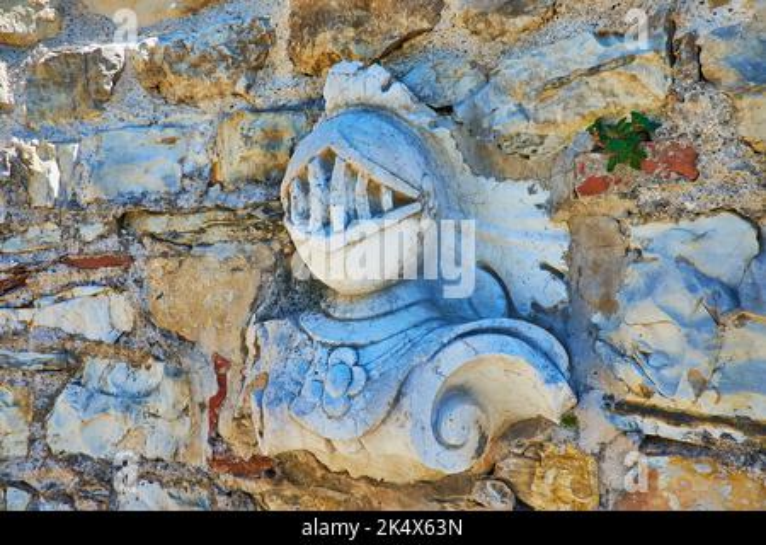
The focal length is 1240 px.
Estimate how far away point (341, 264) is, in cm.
148.5
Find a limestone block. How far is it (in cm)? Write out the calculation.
Pixel: (565, 91)
Edges: (462, 121), (664, 62)
Apparent size = √((664 - 462)² + (121 - 62)²) = 210 px
Actual size ≈ 25.1 cm
Distance = focal length × actual size / apparent size = 1240 × 25.1 / 210 = 148.2 cm
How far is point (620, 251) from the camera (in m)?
1.448
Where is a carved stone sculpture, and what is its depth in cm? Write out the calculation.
Pixel: (385, 322)
Edges: (344, 63), (423, 476)
Apparent size = √((423 - 344)² + (476 - 63)²) = 420 px
Actual size ≈ 49.8 cm
Distance = focal length × actual size / apparent size = 1240 × 49.8 / 420 = 147.0 cm
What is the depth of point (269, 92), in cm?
169.5
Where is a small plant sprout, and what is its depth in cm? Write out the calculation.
Pixel: (623, 138)
Edges: (598, 145), (659, 126)
Apparent size = √((659 - 598)² + (145 - 126)²) = 64 px
Actual size ≈ 7.4 cm
Distance = focal length × actual size / apparent size = 1240 × 7.4 / 64 = 143.4 cm
